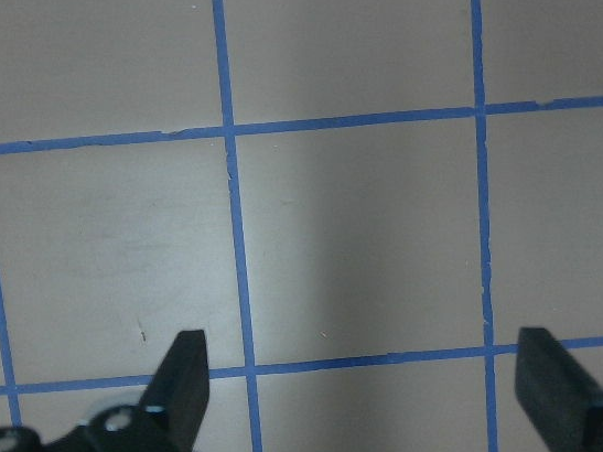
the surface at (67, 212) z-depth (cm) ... 50.4
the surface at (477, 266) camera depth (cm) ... 50.0
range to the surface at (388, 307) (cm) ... 50.9
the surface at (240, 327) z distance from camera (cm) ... 51.6
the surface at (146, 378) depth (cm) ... 52.6
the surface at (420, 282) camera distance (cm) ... 50.4
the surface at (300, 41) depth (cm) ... 47.4
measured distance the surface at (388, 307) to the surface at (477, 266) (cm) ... 9.6
